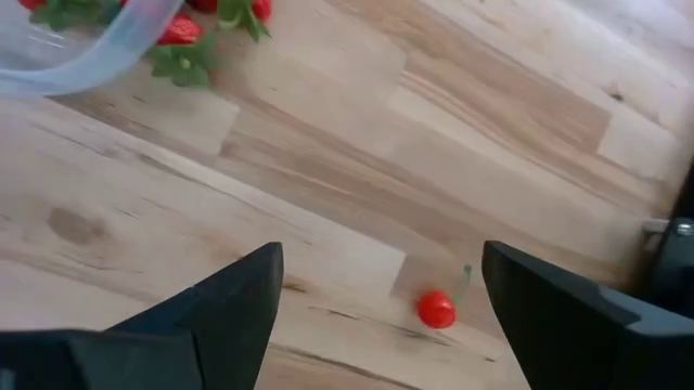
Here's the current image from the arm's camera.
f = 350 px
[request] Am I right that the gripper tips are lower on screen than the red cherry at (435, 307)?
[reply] no
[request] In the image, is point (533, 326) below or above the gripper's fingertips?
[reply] below
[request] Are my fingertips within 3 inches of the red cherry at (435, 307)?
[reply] no
